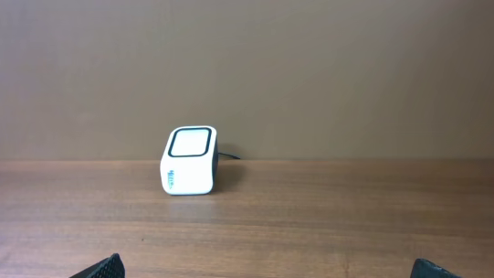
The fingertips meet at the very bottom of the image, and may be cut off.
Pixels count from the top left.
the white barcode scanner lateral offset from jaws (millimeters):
134 left
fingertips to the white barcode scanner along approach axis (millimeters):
385
